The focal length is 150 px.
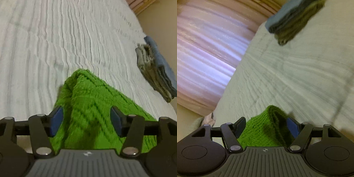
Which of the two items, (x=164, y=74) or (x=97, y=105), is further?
(x=164, y=74)

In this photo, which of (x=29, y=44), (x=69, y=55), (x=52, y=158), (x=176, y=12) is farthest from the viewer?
(x=176, y=12)

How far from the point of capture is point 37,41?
0.836 ft

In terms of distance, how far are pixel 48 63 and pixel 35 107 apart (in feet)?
0.308

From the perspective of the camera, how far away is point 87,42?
392mm

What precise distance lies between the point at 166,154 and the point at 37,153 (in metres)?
0.059

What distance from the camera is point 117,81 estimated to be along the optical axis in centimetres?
42.6

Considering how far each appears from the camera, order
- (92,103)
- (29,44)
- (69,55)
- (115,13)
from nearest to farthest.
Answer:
(92,103), (29,44), (69,55), (115,13)

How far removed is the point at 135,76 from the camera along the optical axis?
1.821ft

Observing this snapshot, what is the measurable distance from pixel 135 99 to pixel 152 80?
0.260 meters

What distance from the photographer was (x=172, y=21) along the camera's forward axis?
1.632m

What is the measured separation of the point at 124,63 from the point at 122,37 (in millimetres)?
199

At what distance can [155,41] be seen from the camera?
5.969 feet

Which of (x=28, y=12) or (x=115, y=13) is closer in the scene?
(x=28, y=12)

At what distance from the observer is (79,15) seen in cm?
43.6

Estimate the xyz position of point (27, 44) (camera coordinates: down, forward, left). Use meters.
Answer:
(-0.075, 0.233, 0.107)

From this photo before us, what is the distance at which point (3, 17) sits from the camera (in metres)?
0.211

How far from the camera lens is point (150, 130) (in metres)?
0.091

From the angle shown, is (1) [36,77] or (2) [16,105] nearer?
(2) [16,105]

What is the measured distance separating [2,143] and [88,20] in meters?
0.485

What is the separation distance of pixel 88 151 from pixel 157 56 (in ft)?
2.150

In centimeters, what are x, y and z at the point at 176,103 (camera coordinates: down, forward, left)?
(19.5, 147.0, -100.4)

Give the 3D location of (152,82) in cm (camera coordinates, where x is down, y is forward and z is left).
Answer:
(-2.3, 65.5, -30.5)
